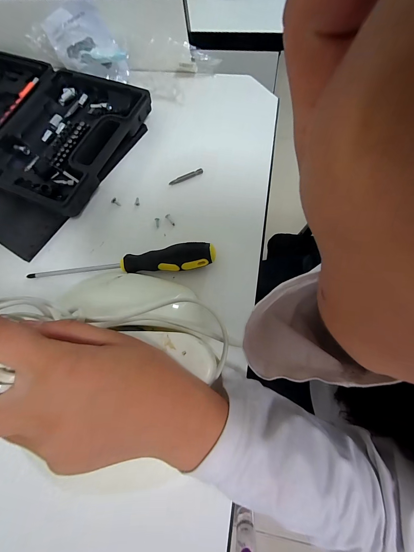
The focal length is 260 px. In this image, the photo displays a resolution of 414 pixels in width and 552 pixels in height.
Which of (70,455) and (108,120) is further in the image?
(108,120)

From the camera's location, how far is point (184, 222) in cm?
32.4

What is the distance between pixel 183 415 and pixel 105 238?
242 millimetres

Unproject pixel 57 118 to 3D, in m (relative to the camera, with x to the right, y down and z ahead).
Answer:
(-0.213, -0.226, 0.372)

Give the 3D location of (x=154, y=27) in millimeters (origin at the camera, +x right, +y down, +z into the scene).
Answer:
(-74, -352, 363)

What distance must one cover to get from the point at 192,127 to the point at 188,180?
95 mm

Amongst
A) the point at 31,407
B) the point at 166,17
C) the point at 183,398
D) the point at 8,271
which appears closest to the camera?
the point at 31,407

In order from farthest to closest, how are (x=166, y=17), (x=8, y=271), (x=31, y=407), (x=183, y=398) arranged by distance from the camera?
(x=166, y=17), (x=8, y=271), (x=183, y=398), (x=31, y=407)

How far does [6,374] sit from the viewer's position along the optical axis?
0.452 ft

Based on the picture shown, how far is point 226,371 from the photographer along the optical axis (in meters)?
0.23

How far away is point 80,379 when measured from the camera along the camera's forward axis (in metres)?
0.14

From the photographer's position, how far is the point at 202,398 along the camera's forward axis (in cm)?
16.7

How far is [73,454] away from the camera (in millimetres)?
141

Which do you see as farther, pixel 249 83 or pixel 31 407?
pixel 249 83

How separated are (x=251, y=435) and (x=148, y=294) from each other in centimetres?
15.5

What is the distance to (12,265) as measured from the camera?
1.052 ft

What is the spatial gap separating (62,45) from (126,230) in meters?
0.32

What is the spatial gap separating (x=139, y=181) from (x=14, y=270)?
0.19 meters

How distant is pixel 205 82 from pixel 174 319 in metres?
0.38

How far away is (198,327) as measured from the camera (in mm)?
250

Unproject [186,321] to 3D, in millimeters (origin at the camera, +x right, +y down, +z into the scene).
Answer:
(-19, 45, 253)

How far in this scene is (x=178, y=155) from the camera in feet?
1.19
